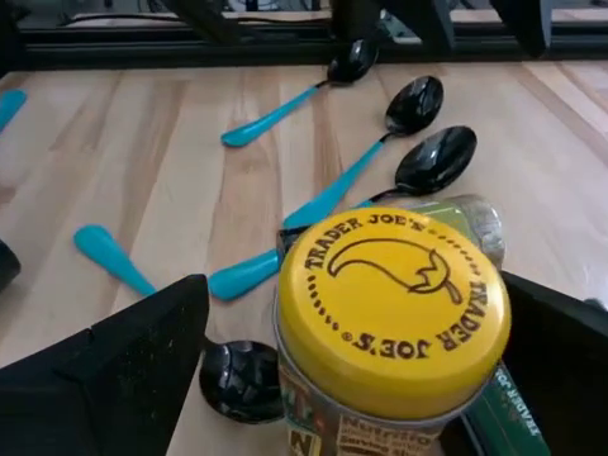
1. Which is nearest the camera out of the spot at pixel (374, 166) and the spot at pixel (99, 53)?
spot at pixel (374, 166)
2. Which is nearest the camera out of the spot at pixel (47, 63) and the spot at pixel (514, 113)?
spot at pixel (514, 113)
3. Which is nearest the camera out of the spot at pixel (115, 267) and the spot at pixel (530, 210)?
spot at pixel (115, 267)
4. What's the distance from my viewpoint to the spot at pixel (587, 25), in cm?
47.0
